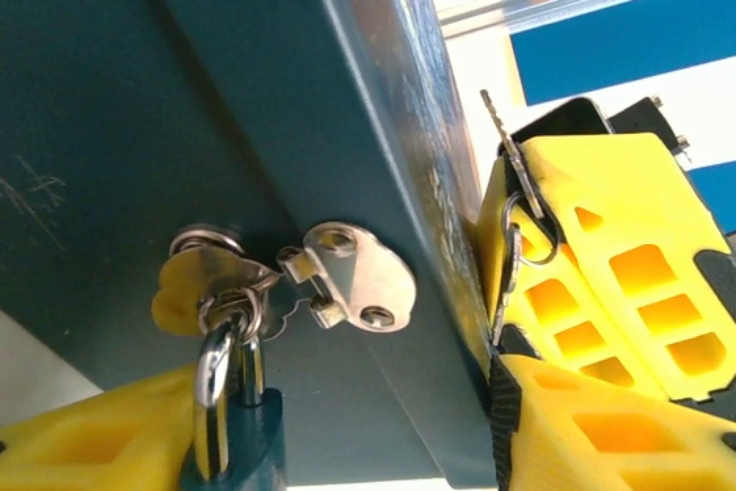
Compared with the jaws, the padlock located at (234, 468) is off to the left.
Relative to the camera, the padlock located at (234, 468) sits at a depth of 7.0 cm.
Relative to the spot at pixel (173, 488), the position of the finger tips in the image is higher.
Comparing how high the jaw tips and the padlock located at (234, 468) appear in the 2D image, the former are higher.
